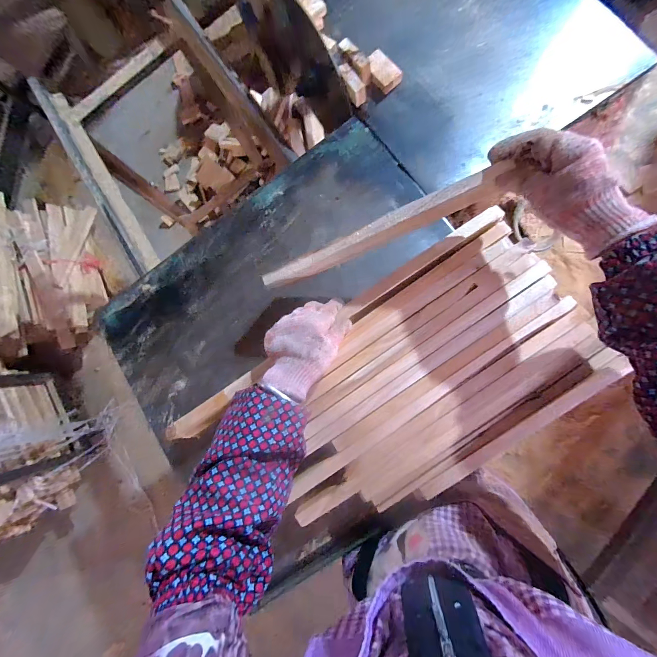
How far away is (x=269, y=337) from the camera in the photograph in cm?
42.4

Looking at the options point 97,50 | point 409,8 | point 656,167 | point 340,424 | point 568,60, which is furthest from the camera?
point 97,50

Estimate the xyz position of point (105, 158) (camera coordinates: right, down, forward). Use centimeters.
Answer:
(-70.0, -53.3, 96.8)

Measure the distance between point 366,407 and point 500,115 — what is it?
523mm

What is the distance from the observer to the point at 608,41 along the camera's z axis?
0.50 m

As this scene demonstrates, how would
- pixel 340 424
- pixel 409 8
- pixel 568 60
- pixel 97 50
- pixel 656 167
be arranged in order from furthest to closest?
pixel 97 50, pixel 656 167, pixel 409 8, pixel 568 60, pixel 340 424

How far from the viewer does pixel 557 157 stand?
292 millimetres

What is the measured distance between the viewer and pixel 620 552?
94.4 centimetres

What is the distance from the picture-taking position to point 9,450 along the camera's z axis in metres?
1.04

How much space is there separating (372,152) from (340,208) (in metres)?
0.11

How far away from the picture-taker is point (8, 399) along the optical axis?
1.11m

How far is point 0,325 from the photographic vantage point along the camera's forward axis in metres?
1.10

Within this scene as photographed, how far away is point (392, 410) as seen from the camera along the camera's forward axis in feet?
1.42

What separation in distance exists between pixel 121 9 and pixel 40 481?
206.6 centimetres

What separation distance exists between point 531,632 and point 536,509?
46.74 inches

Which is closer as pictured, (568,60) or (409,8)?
(568,60)

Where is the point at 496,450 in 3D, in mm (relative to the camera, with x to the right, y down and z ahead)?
(607, 440, 1113)

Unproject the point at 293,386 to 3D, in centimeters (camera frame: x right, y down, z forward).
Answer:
(-4.3, 7.2, 38.0)

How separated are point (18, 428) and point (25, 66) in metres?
1.52

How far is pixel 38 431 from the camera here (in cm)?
111.9

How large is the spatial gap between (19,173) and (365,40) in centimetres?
179.5

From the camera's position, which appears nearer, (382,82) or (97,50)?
(382,82)

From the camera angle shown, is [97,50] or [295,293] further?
[97,50]
